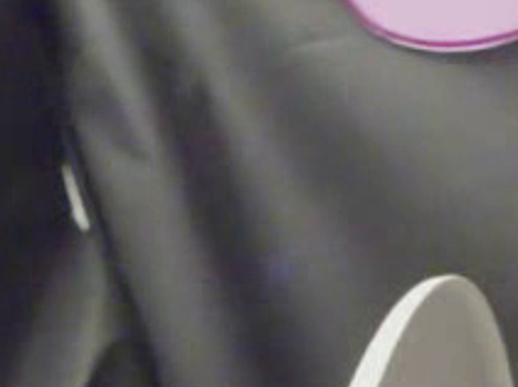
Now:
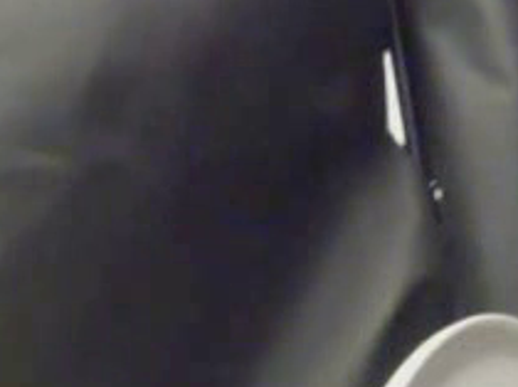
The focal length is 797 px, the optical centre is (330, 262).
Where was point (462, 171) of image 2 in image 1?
[127, 244]
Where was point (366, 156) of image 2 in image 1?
[55, 243]
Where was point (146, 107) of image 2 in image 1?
out of view
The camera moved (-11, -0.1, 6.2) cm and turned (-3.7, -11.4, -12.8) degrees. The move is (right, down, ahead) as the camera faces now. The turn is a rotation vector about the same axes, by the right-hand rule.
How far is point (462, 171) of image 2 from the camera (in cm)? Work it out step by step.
In image 1: (127, 244)
Lens distortion: too large to triangulate
Depth ≈ 53.1 cm
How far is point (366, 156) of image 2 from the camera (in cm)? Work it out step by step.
In image 1: (55, 243)
Lens distortion: too large to triangulate
Depth ≈ 48.7 cm
